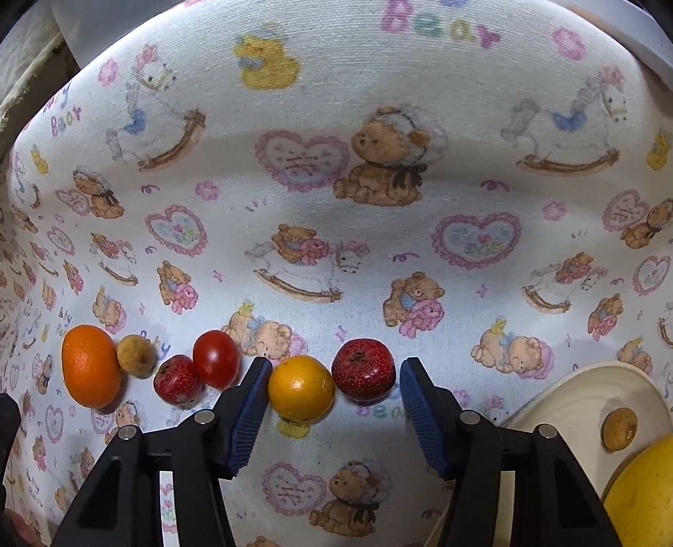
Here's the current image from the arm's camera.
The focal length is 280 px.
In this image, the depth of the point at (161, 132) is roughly 2.8 inches.
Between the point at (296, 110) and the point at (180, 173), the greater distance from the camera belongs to the point at (180, 173).
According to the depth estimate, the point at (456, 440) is 2.4 inches from the camera.
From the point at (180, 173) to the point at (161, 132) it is 0.8 inches.
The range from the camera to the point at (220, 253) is 4.9 inches.
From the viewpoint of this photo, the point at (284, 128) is 2.8 inches away.
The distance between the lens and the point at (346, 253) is 4.5 inches.
